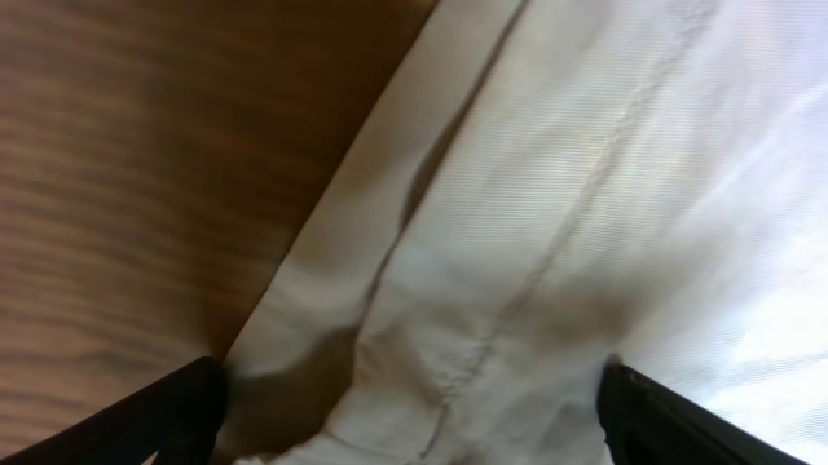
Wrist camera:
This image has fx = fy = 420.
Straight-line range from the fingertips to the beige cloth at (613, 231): 5.4 cm.
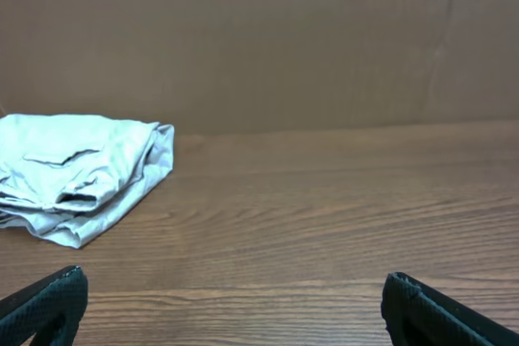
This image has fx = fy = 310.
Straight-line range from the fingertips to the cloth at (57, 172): 41.3 cm.
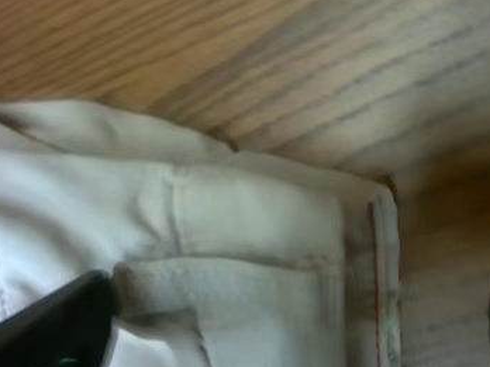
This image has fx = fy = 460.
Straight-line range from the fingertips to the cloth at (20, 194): 11.8 cm.
